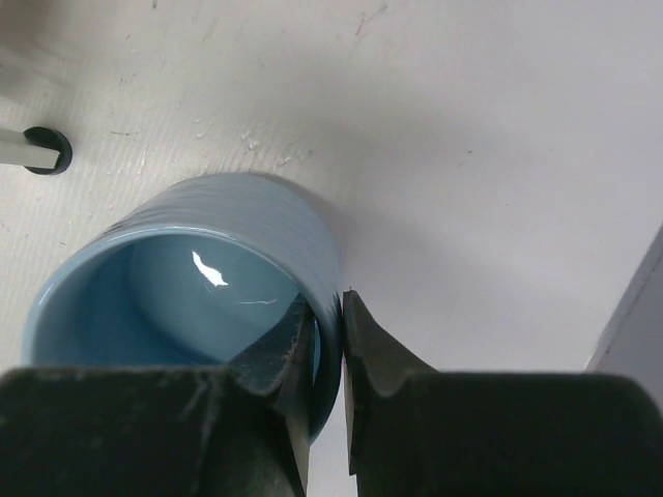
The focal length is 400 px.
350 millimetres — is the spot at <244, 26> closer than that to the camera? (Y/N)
Y
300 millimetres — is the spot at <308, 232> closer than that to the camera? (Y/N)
Y
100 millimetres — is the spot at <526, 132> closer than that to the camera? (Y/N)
N
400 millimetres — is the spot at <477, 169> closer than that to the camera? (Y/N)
Y
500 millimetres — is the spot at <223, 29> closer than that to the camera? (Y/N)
Y
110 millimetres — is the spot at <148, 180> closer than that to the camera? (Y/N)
N
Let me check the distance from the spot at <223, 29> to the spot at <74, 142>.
94 millimetres
